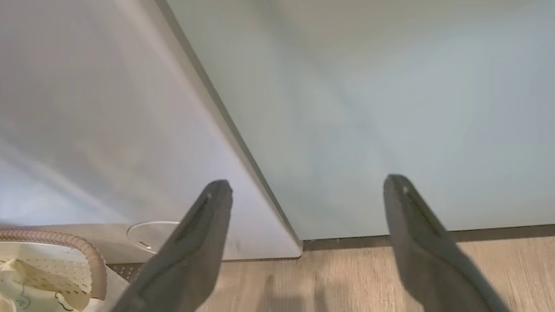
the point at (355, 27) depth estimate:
16cm
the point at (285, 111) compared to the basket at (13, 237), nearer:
The point at (285, 111)
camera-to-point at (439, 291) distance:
7cm
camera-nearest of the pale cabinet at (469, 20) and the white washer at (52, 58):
The pale cabinet
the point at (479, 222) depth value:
32cm
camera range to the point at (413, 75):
18cm
